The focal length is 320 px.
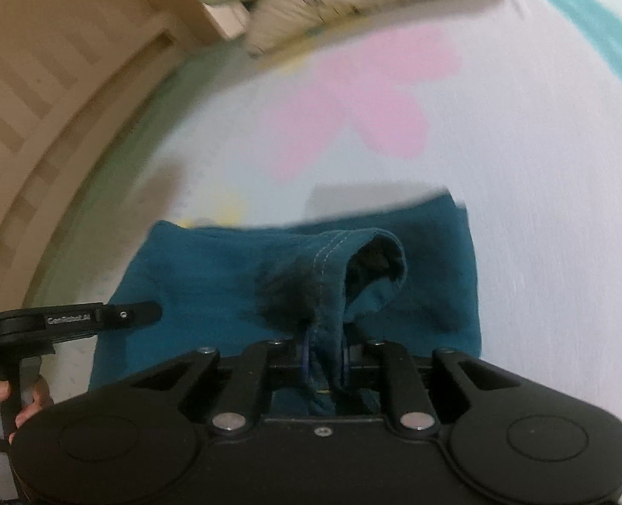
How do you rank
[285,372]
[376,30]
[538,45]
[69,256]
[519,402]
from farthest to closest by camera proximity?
1. [69,256]
2. [376,30]
3. [538,45]
4. [285,372]
5. [519,402]

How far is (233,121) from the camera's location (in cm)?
47.5

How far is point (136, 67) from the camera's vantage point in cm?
79.8

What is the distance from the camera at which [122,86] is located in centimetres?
76.8

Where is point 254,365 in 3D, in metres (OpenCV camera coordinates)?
(-0.016, 0.031, 0.084)

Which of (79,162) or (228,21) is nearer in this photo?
(79,162)

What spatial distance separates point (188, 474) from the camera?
1.65 inches

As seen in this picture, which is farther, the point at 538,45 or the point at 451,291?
the point at 538,45

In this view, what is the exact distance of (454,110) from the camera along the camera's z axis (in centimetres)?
25.4

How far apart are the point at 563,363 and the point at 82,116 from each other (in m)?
1.050

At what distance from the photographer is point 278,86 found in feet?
1.529

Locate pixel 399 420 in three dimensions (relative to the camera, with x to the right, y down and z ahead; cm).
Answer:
(1.8, 3.4, 5.6)

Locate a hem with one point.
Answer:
(328, 255)

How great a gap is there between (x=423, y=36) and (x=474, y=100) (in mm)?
191

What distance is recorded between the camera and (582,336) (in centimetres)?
12.4

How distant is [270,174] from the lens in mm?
343

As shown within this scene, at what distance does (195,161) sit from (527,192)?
0.447 m

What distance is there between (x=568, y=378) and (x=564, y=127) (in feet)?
0.649
